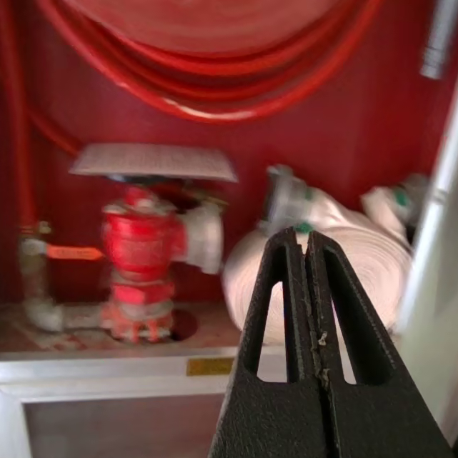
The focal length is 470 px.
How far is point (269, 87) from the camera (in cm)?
58.2
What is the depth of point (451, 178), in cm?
60.8
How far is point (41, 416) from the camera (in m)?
0.682
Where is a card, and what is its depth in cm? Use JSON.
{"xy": [152, 161], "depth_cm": 60.8}
